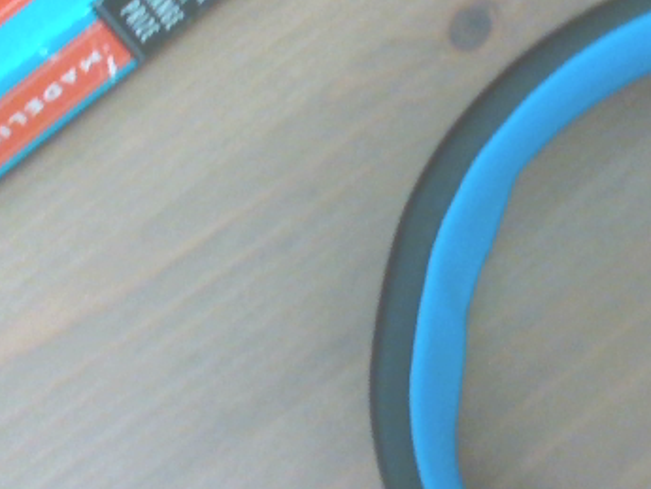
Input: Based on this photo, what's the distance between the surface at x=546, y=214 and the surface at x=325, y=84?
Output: My estimate is 48 millimeters.
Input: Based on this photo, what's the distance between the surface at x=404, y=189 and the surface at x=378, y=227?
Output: My estimate is 9 millimeters.
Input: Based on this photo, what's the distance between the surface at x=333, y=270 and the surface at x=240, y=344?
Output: My estimate is 22 millimeters.
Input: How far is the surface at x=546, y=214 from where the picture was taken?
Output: It's 209 millimeters away.
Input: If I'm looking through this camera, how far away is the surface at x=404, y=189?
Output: It's about 213 millimeters away.
